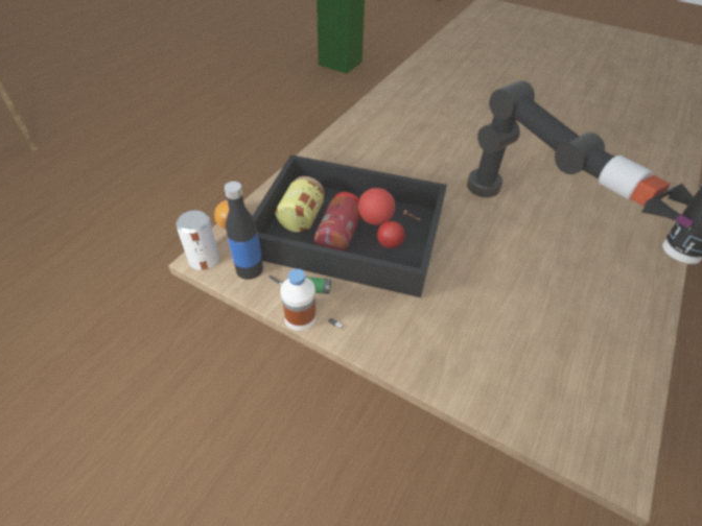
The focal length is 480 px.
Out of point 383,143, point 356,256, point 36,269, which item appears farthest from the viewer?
point 36,269

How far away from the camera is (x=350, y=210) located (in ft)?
3.525

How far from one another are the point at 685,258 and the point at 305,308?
0.698 meters

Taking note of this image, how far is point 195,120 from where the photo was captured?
257.3cm

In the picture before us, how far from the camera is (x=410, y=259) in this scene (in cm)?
107.4

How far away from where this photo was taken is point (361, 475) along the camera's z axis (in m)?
1.361

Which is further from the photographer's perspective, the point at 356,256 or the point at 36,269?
the point at 36,269

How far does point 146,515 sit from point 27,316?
0.880 metres

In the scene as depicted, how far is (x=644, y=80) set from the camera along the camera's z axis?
66.16 inches

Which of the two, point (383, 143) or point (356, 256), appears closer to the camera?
point (356, 256)

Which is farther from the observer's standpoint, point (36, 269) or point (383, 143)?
point (36, 269)

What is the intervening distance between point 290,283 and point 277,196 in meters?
0.345

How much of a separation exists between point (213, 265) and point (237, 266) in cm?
7.4

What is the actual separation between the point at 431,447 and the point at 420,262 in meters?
0.660

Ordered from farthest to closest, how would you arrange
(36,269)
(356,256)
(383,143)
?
1. (36,269)
2. (383,143)
3. (356,256)

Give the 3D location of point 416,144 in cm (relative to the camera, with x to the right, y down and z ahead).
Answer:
(18.9, -34.5, 138.3)

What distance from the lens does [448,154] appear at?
135.2 centimetres

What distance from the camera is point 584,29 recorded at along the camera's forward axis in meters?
1.968

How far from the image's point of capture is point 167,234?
1.990 meters

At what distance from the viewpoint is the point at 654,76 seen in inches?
67.08

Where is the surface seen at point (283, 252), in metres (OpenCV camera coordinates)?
(-0.145, -0.023, 1.020)

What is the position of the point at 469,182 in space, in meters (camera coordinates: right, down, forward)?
(0.307, -0.210, 1.230)

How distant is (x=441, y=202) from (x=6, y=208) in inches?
77.47
